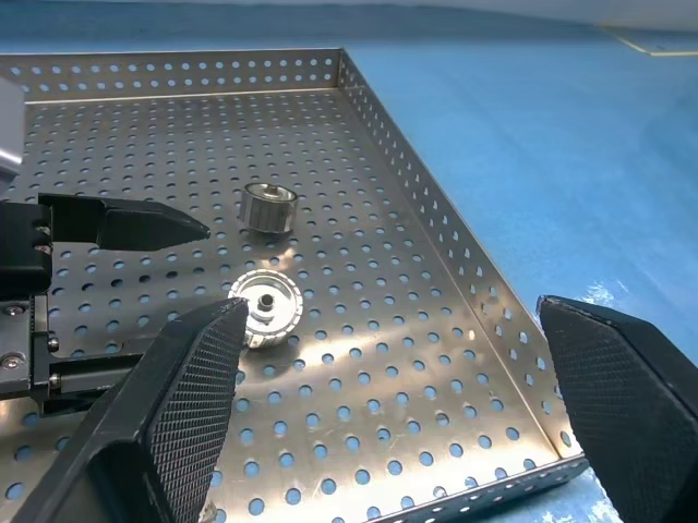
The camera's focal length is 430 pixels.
[request] Which lies at the greater depth: point column 531, row 384 or point column 22, row 113?
[reply] point column 531, row 384
[request] From the camera, how far is point column 98, row 325 (cm)?
[reply] 22.8 centimetres
[request] Check whether the distance from the camera to point column 158, row 149 exceeds 80 centimetres.
[reply] no
[request] Which of these two is further from the camera: point column 485, row 160, point column 96, row 302?
[reply] point column 485, row 160
[request] How far is point column 443, row 160 from where the picture was taken (cm)?
[reply] 38.1 centimetres
[request] How much distance lies between point column 158, row 149 and point column 96, row 302, point to point (cm)?
[reply] 15.8 centimetres
